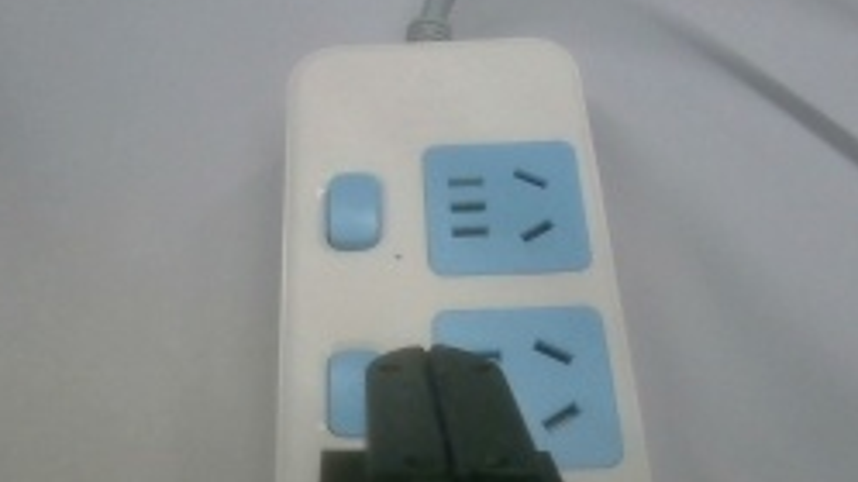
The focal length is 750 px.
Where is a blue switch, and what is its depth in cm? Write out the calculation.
Position in the image: (353, 191)
Opposite edges: (325, 211), (380, 211)
Size in the image = 380 - 325 = 55 px
True size ≈ 1.2 cm
Depth = focal length × true size / size in the image = 750 × 1.2 / 55 = 16.4 cm
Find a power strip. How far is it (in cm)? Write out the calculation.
Position in the image: (446, 204)
Opposite edges: (285, 286), (616, 283)
Size in the image = √((616 - 285)² + (286 - 283)²) = 331 px
True size ≈ 6.9 cm
Depth = focal length × true size / size in the image = 750 × 6.9 / 331 = 15.6 cm
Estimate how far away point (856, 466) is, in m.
0.17
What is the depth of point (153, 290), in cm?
19.2
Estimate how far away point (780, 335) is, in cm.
18.1
